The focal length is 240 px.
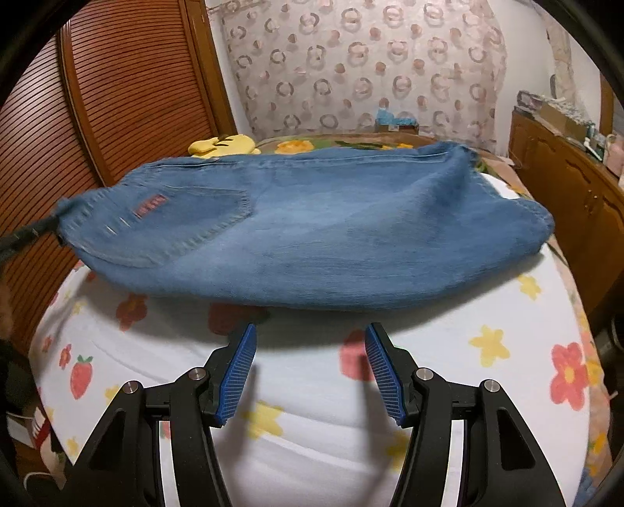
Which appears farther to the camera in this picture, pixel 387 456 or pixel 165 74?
pixel 165 74

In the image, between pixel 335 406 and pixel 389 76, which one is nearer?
pixel 335 406

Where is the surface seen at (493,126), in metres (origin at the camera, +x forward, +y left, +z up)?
(1.270, -1.276, 0.989)

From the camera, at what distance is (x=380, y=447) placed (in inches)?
3.58

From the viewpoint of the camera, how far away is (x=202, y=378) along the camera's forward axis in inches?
2.75

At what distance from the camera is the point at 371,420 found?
0.103 m

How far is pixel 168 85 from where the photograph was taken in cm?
82.4

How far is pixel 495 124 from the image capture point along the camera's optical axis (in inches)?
49.44

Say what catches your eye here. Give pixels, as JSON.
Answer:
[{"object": "pants", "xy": [312, 234]}]

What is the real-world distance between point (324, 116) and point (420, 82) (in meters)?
0.777

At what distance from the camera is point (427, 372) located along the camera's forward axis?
0.074m

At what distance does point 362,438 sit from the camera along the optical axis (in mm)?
96

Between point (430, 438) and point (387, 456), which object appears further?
point (387, 456)

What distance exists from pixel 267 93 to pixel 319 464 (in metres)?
2.152

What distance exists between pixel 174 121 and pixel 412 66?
5.024 feet

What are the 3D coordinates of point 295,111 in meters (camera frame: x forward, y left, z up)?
(1.693, 0.170, 1.177)

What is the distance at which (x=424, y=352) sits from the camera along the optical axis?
0.408ft

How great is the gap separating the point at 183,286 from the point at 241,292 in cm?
3.6
